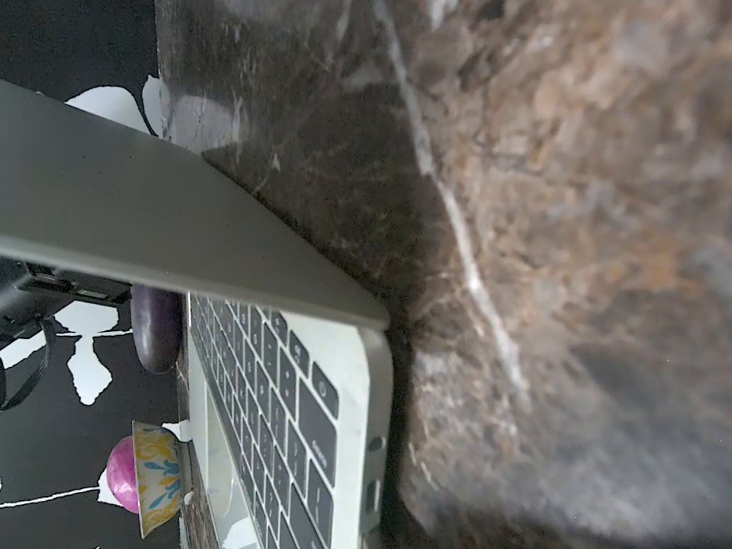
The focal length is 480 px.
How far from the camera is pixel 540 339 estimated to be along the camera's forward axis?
65mm

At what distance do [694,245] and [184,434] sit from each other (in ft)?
2.106

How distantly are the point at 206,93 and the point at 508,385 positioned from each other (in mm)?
272

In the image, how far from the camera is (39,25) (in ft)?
1.774

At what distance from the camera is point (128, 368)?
65.6cm

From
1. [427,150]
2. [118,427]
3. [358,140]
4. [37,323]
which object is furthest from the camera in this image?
[118,427]

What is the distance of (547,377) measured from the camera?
0.065 meters

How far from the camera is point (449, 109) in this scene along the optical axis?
0.082 metres

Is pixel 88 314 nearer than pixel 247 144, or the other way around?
pixel 247 144

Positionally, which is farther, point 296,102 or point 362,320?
point 296,102

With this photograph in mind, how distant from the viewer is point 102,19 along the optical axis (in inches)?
22.22

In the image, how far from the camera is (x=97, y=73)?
1.876ft

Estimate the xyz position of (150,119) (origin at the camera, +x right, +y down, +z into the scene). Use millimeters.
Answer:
(-264, -174, 604)

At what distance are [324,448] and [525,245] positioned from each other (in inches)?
2.95

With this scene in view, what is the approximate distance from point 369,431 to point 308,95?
92 millimetres

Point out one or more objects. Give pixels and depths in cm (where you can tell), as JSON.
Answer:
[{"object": "wireless mouse receiver", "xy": [371, 542]}, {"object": "ports", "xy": [371, 495], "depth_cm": 10.0}]

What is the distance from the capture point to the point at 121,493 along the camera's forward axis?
50.2cm

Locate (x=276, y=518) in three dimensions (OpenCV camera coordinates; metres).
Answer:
(-0.032, 0.082, 0.165)
